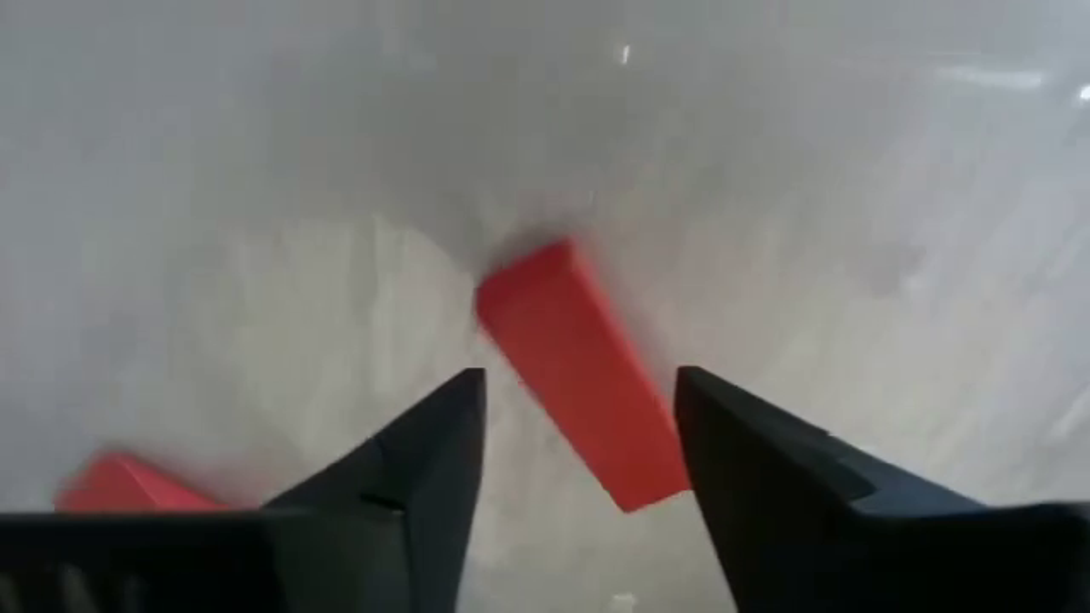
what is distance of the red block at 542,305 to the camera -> 13 cm
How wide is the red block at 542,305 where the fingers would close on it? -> 3 cm
